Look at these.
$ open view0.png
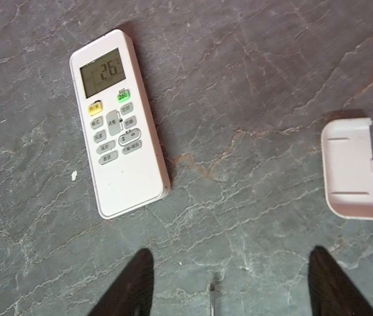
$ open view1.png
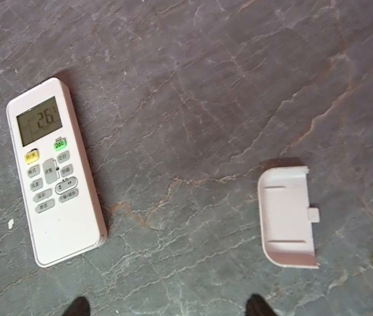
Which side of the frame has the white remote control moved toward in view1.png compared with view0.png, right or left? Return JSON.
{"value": "left"}
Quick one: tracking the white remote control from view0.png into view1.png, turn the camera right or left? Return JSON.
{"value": "left"}
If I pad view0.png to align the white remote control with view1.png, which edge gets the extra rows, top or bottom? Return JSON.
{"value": "top"}
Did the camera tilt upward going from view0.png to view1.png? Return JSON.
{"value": "yes"}
